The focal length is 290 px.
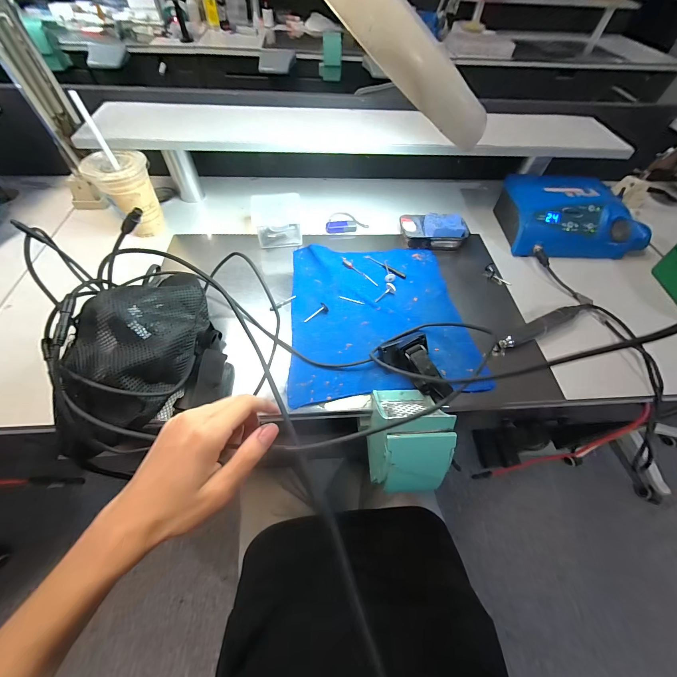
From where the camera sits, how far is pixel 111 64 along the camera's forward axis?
3.851 ft

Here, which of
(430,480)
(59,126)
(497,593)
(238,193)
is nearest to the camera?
(430,480)

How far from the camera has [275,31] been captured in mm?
1459

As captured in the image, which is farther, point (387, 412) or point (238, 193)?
point (238, 193)

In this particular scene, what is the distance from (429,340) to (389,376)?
0.303 feet

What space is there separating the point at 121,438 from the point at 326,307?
11.96 inches

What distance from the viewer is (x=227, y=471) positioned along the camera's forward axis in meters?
0.234

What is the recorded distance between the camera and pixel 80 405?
294 mm

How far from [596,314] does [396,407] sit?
0.404m

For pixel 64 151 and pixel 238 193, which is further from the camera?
pixel 238 193

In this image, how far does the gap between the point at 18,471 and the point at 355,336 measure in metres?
0.690

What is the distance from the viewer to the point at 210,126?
0.558 m

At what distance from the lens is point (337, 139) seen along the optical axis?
656 mm

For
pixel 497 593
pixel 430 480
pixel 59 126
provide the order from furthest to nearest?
pixel 497 593
pixel 59 126
pixel 430 480

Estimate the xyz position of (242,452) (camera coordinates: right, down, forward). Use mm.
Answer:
(-80, 96, 241)

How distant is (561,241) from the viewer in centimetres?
55.1

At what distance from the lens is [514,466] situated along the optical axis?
3.676 ft

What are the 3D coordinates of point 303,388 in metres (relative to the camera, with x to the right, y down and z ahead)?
(-0.046, 0.067, 0.386)

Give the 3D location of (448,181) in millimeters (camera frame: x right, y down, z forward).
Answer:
(278, -397, 724)

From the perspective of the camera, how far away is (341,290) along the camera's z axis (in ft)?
1.574

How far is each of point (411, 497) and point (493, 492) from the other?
0.750 metres

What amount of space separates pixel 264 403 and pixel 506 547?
3.911 feet
